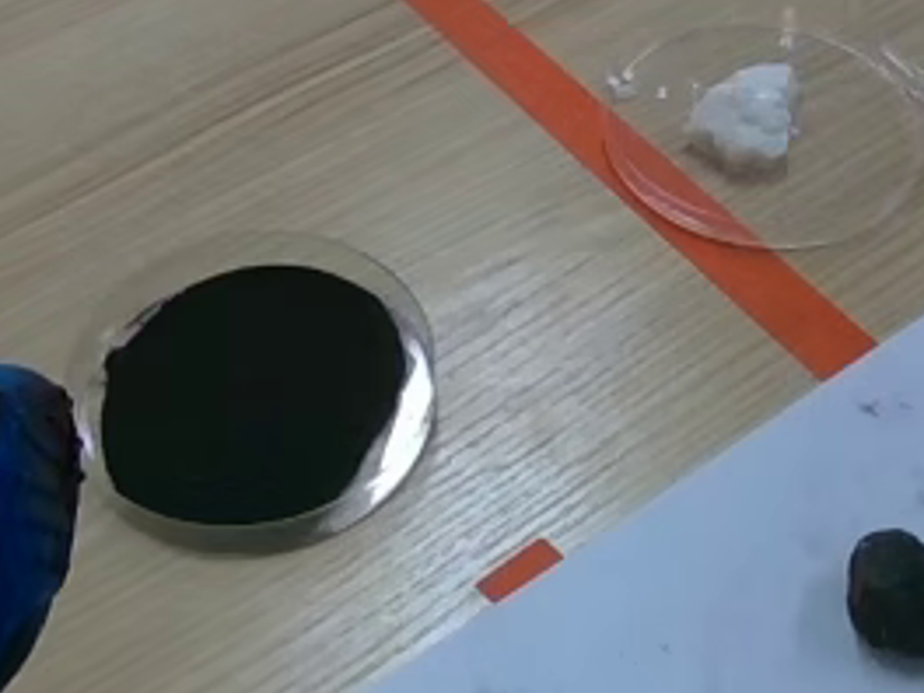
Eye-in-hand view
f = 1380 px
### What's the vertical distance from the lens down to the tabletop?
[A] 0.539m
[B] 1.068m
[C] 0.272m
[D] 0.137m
[C] 0.272m

